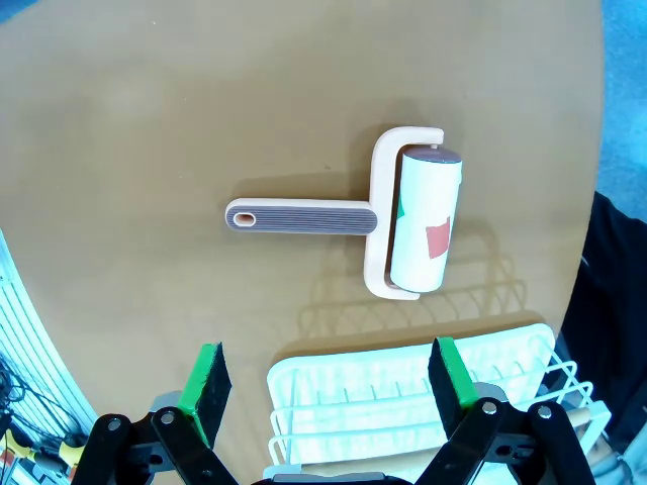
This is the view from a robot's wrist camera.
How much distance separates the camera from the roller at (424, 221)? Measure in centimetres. 25
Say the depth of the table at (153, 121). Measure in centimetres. 25
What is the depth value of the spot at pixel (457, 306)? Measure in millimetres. 332
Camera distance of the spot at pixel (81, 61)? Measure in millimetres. 218
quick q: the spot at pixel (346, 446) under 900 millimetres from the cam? yes
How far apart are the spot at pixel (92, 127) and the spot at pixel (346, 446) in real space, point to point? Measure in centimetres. 45
